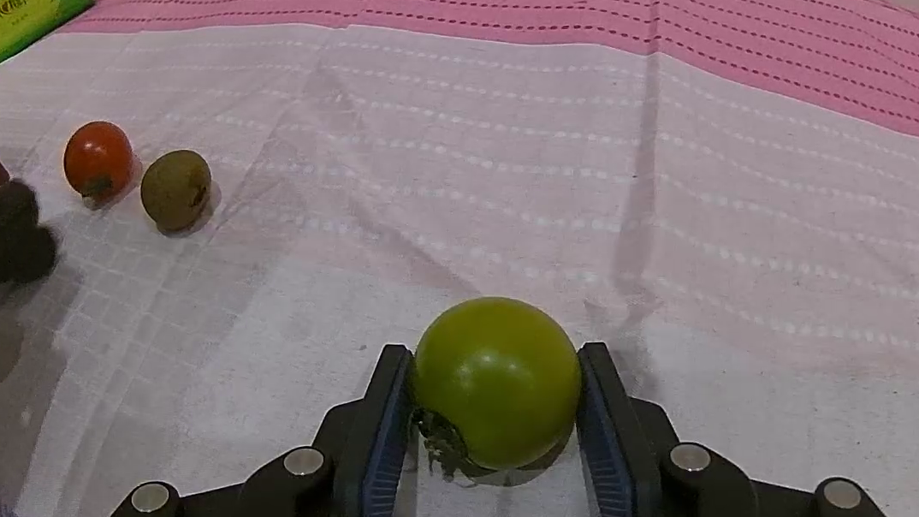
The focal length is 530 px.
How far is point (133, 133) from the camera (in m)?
0.194
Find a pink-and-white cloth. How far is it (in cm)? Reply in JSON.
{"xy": [862, 240], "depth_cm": 14.6}
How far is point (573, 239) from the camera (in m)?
0.150
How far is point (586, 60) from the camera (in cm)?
20.9
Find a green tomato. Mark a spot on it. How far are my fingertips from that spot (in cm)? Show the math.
Where the fingertips would meet: pixel (493, 369), depth ≈ 12.9 cm
Green tomato: pixel (495, 367), depth ≈ 9.3 cm
Ahead = object depth − fingertip depth = 9.3 − 12.9 = -3.6 cm
Right of the fingertips ≈ 0.0 cm
Down from the fingertips ≈ -1.0 cm
Straight-line distance = √(ahead² + right² + down²) = √((-3.6)² + 0.0² + (-1.0)²) = 3.7 cm
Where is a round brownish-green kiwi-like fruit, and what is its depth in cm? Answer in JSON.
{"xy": [177, 181], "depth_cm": 14.8}
